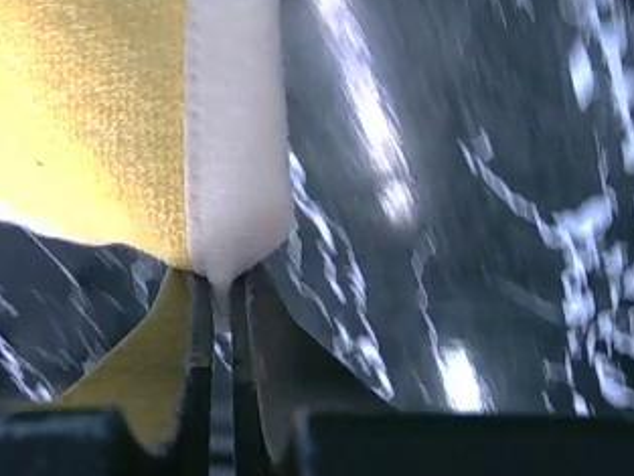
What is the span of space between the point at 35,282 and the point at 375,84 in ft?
0.735

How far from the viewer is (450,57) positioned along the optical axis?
264 mm

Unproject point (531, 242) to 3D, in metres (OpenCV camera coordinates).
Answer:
(0.076, 0.001, 0.293)

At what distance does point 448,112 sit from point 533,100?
28 millimetres

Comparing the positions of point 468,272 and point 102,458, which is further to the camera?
point 468,272

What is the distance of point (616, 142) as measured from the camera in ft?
0.860

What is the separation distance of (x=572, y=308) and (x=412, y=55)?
0.111 m

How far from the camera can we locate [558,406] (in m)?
0.330

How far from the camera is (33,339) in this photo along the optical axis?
43.3 centimetres

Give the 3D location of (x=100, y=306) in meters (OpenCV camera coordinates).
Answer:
(-0.110, 0.035, 0.397)

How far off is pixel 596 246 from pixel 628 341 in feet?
0.135

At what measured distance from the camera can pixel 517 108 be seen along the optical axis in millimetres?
266

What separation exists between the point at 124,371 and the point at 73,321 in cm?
34.2

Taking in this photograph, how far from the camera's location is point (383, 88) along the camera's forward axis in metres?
0.278

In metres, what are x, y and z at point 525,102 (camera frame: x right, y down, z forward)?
(0.068, -0.045, 0.264)

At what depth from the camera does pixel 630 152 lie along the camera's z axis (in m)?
0.262

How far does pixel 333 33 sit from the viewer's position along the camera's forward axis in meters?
0.273

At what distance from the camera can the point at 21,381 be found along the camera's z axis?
460 millimetres

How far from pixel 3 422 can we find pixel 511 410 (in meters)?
0.325
